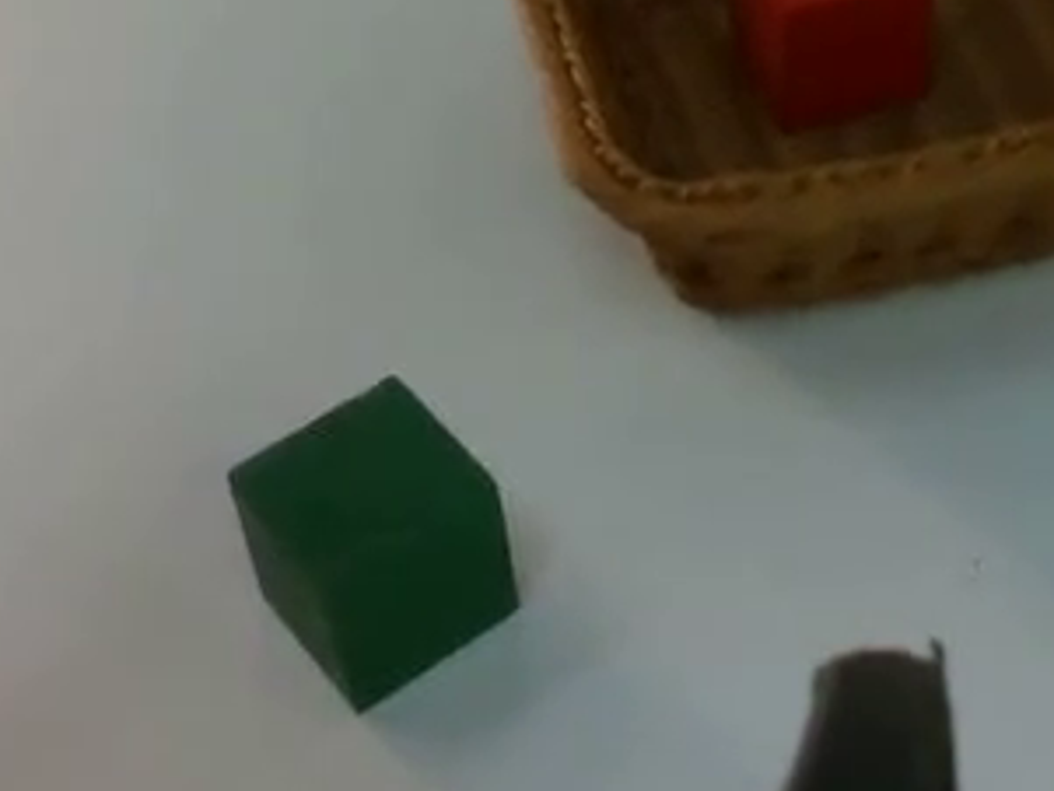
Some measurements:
Suppose a half-photo thumbnail must include the part of the basket @ column 1045, row 145. Which half, right or left, should it show?
Options: left | right
Answer: right
For someone standing in front of the camera and facing it, is the green cube @ column 365, row 512 to their right or left?
Options: right | left
Answer: right
